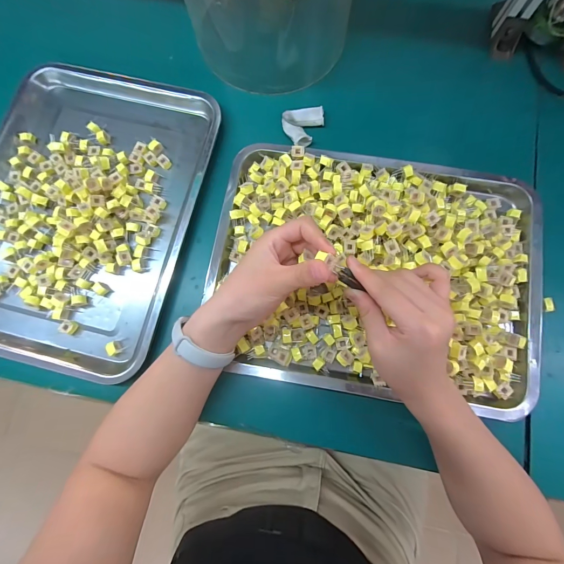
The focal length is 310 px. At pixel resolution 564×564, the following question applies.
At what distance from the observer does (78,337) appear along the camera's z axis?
1.312 feet

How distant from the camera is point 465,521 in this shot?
0.33 metres

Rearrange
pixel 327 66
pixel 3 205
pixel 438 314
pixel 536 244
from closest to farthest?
pixel 438 314
pixel 536 244
pixel 3 205
pixel 327 66

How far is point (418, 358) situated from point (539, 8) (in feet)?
1.70

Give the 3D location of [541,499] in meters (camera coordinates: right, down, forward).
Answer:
(0.252, 0.209, 0.310)

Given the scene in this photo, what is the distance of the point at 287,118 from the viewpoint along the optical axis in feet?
1.39

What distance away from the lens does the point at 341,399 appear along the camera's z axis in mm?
370

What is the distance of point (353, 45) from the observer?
0.65 m

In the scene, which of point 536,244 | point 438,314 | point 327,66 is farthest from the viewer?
point 327,66

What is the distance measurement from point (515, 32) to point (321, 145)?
39.6 centimetres

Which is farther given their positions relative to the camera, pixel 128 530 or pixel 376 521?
pixel 376 521

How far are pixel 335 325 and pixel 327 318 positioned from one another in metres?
0.01

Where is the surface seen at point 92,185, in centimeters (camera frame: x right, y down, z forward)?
(-23.4, -12.1, 38.8)

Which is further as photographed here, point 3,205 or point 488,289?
point 3,205

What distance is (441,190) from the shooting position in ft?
1.24

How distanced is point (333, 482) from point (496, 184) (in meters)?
0.47

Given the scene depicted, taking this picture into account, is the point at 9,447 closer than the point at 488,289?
No

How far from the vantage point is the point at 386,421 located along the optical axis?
0.37m

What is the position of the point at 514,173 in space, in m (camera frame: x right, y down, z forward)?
(0.389, -0.183, 0.509)

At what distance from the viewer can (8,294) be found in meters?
0.40

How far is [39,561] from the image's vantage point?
0.808ft

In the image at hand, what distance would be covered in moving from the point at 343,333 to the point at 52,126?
48.7 cm

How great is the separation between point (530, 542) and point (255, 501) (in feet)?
1.01
